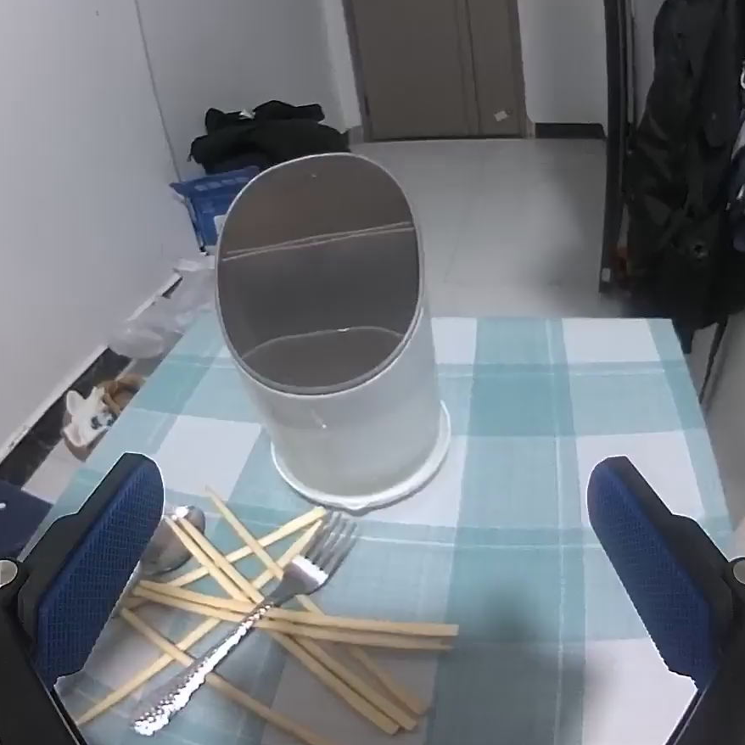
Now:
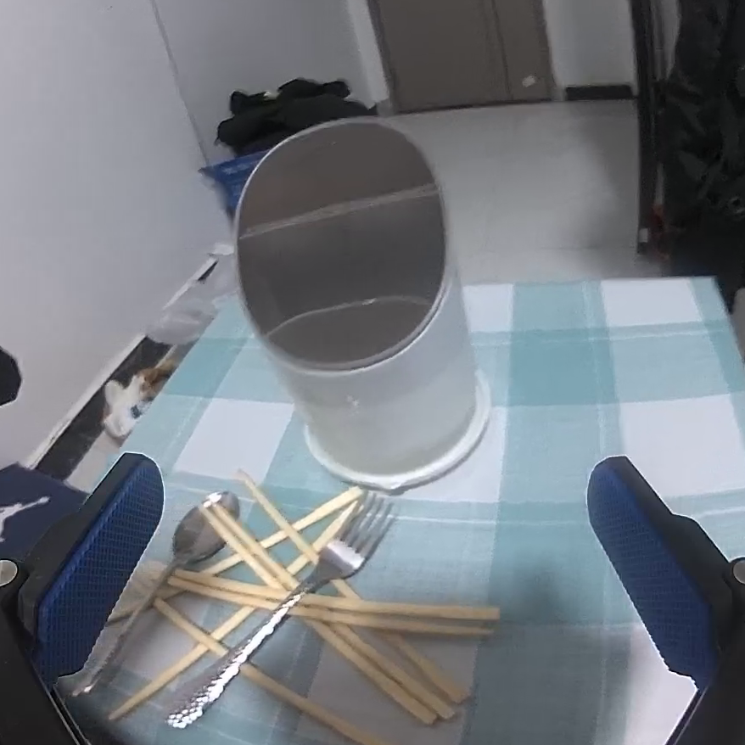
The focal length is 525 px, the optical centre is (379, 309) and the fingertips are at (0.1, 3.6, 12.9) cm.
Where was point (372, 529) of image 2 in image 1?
[336, 548]
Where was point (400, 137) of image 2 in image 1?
[382, 173]
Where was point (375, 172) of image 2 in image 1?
[355, 206]
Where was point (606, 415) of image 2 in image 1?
[563, 447]
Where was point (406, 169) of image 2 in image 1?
[386, 205]
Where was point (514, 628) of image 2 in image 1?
[472, 645]
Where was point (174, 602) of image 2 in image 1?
[140, 612]
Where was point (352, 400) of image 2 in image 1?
[321, 423]
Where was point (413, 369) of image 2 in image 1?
[381, 396]
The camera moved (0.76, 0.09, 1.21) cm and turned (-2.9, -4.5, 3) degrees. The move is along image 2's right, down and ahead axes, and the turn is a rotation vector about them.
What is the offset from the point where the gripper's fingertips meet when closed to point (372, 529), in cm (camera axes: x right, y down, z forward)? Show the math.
Match in image 1: (336, 548)
Lens distortion: too large to triangulate
Depth by eye ≈ 27.3 cm
Right of the camera ≈ -0.4 cm
Down from the camera ≈ 12.2 cm
Offset = (right, down, depth) - fingertips = (-0.4, 12.2, 27.3) - (0.1, 3.6, 12.9) = (-0.5, 8.6, 14.4) cm
Between the fingers? no
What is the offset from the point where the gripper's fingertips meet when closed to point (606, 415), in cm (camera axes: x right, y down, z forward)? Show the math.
Match in image 1: (563, 447)
Lens distortion: too large to triangulate
Depth by eye ≈ 29.5 cm
Right of the camera ≈ 13.9 cm
Down from the camera ≈ 6.5 cm
Offset = (right, down, depth) - fingertips = (13.9, 6.5, 29.5) - (0.1, 3.6, 12.9) = (13.8, 2.9, 16.6) cm
Between the fingers? no
